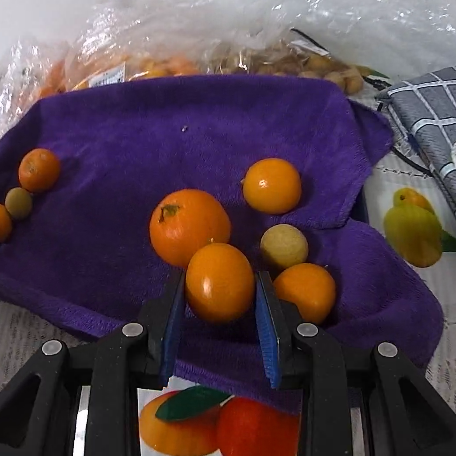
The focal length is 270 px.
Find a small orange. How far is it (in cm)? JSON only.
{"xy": [271, 182], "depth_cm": 14.5}
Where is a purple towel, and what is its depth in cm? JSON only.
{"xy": [81, 265], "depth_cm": 15.9}
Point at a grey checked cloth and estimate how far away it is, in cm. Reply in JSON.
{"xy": [429, 105], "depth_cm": 16.1}
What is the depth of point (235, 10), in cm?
21.7
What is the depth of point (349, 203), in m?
0.131
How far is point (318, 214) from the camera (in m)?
0.145
